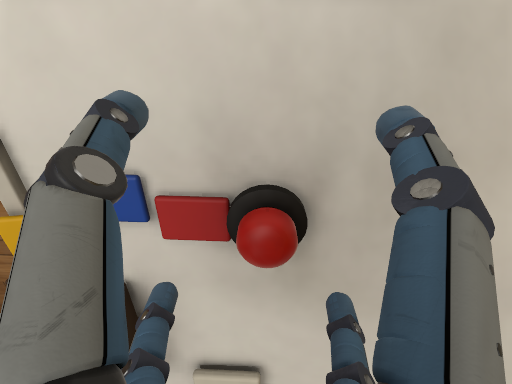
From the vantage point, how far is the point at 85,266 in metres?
0.05

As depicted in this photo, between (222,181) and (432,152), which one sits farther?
(222,181)

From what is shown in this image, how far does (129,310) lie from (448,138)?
36.8 centimetres

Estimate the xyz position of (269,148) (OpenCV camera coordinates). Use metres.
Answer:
(0.011, -0.036, 0.195)

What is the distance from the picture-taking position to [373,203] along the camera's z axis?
0.21 meters

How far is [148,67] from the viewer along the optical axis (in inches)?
6.68

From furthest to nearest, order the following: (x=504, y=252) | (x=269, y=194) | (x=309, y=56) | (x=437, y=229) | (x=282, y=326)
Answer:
(x=282, y=326)
(x=504, y=252)
(x=269, y=194)
(x=309, y=56)
(x=437, y=229)

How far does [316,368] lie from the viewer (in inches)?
13.84

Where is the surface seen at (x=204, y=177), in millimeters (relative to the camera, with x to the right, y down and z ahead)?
(-46, -13, 210)

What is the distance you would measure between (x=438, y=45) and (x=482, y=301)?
0.18 meters

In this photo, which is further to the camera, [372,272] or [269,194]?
[372,272]

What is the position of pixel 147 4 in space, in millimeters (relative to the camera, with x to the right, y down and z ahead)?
(-71, -122, 153)

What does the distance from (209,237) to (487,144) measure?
0.25m

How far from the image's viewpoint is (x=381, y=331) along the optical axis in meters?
0.05

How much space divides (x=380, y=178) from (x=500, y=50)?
4.35 inches

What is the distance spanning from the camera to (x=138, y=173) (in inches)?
8.28

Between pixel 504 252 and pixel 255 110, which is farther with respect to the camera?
pixel 504 252

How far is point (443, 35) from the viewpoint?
154 mm

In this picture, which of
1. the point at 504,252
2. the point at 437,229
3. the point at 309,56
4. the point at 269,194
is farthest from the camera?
the point at 504,252

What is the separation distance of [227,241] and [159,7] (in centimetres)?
19.2

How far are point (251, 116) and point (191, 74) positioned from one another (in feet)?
0.17

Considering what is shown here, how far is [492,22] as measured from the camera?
15.0 centimetres

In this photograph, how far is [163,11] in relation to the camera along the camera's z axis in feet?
0.51
